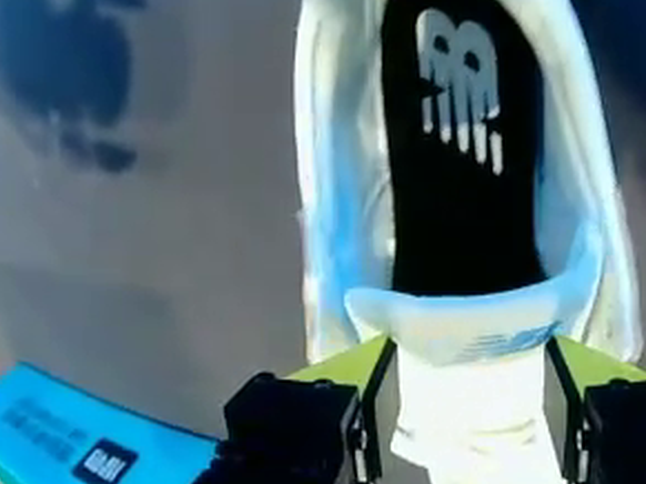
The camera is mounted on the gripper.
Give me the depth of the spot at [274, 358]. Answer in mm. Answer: 300 millimetres
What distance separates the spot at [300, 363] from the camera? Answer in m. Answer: 0.293 metres
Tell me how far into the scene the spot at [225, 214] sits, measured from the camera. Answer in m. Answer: 0.268 metres
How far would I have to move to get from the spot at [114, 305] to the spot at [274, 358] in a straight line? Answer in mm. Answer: 149 millimetres
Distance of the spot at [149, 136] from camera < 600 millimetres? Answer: yes
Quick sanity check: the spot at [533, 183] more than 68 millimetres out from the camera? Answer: yes
